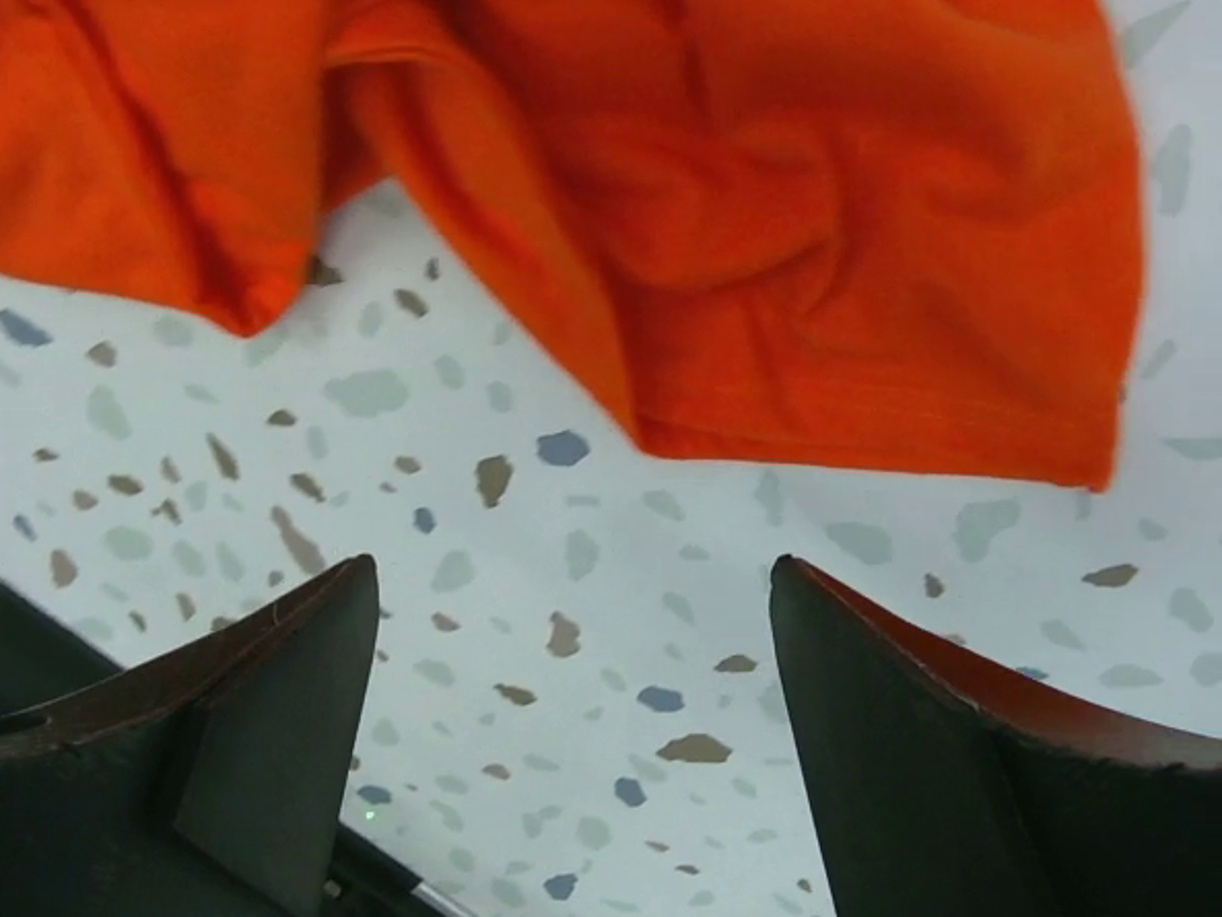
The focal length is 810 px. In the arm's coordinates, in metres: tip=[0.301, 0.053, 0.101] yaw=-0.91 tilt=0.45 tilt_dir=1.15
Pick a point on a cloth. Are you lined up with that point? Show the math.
Cloth: at (812, 217)
Going straight down, the gripper lands at: (638, 414)
Error right in the image ≈ 0.039 m
Error up in the image ≈ 0.052 m
Image right, in the arm's axes = (cos(yaw), sin(yaw)) = (cos(-0.91), sin(-0.91)) = (0.614, -0.790)
Image up, in the arm's axes = (-sin(yaw), cos(yaw)) = (0.790, 0.614)
Move = error right × image right + error up × image up = 0.039 × (0.614, -0.790) + 0.052 × (0.790, 0.614) = (0.065, 0.001) m
Target = tip + move = (0.301, 0.053) + (0.065, 0.001) = (0.366, 0.054) m
Distance to move = √(0.065² + 0.001²) = 0.065 m
Lined up (within 0.02 m)? 0.065 ≥ 0.02, so no
